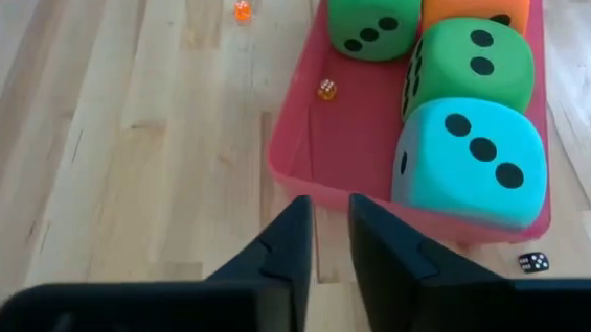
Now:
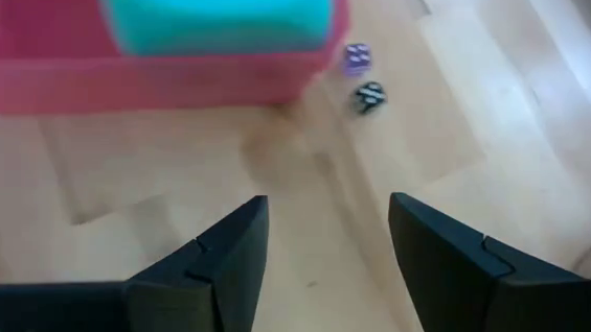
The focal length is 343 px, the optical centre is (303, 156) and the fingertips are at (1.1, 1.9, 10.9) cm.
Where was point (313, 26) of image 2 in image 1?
[522, 221]
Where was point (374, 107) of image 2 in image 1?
[538, 271]
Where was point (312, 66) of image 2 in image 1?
[506, 238]
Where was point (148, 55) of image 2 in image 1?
[422, 209]
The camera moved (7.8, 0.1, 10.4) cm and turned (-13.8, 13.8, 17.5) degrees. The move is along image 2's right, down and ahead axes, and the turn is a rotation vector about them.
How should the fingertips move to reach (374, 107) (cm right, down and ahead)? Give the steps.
In image 1: (538, 271)
Lens distortion: too large to triangulate
Depth by eye ≈ 19.3 cm
Right of the camera = (x - centre x) × depth / focal length = (374 - 303) × 19.3 / 343 = 4.0 cm
Down from the camera = (y - centre y) × depth / focal length = (107 - 156) × 19.3 / 343 = -2.8 cm
From the fingertips = (right, down, depth) - fingertips = (4.0, -2.8, 19.3) - (1.1, 1.9, 10.9) = (2.9, -4.7, 8.4) cm
Between the fingers? no
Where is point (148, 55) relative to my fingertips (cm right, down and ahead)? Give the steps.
In image 1: (422, 209)
Lens distortion: small
Corrected for the turn = (422, 209) rotated by (13.8, -13.8, -17.5) degrees = (334, 102)
Parallax in x = 334 - 148 = 186 px
Pixels from centre = 334 - 303 = 31 px
Depth = (focal length × move right - pixels from centre × move ahead) / parallax = (343 × 7.8 - 31 × 10.4) / 186 = (2675.4 - 322.4) / 186 = 2353 / 186 = 12.7 cm
Right of the camera = (x - centre x) × depth / focal length = (148 - 303) × 12.7 / 343 = -5.7 cm
Down from the camera = (y - centre y) × depth / focal length = (55 - 156) × 12.7 / 343 = -3.7 cm
From the fingertips = (right, down, depth) - fingertips = (-5.7, -3.7, 12.7) - (1.1, 1.9, 10.9) = (-6.8, -5.6, 1.8) cm
Between the fingers? no
